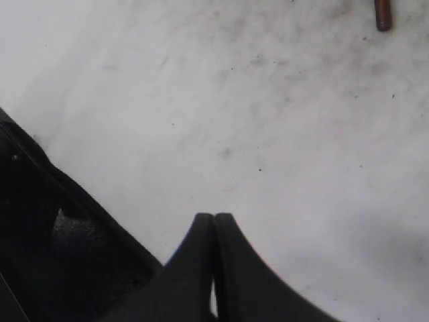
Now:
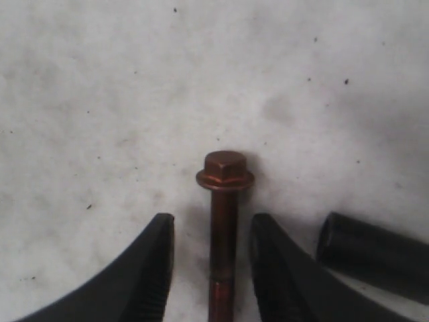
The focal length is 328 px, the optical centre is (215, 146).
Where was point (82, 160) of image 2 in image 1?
out of view
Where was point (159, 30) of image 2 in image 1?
out of view
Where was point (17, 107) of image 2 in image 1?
out of view
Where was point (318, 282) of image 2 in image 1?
on the gripper
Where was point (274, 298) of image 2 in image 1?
on the gripper
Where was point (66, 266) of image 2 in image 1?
[283, 41]
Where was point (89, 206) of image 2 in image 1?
[298, 0]
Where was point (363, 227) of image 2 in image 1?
out of view
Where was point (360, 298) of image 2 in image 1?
on the gripper
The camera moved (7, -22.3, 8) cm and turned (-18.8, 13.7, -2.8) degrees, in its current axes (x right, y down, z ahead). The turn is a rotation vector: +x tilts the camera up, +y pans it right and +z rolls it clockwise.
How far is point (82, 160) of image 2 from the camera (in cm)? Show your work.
In image 1: out of view, so can't triangulate
Estimated depth: about 14.0 cm
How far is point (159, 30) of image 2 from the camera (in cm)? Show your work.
In image 1: out of view, so can't triangulate
Estimated depth: about 12.1 cm
